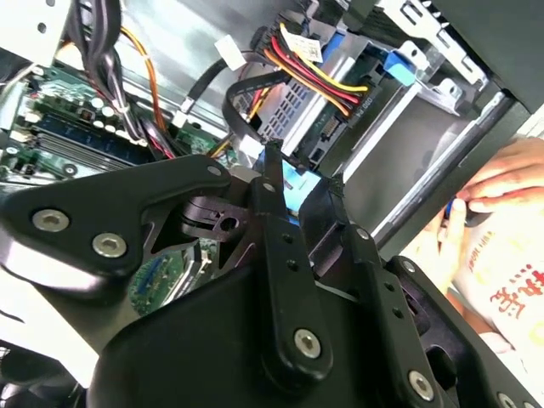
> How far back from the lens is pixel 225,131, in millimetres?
approx. 322 mm
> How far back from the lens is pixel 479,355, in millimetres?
approx. 86 mm
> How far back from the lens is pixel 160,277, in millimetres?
approx. 346 mm
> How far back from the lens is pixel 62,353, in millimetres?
approx. 65 mm
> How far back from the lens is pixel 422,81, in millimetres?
approx. 181 mm
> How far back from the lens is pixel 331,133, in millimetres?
approx. 188 mm
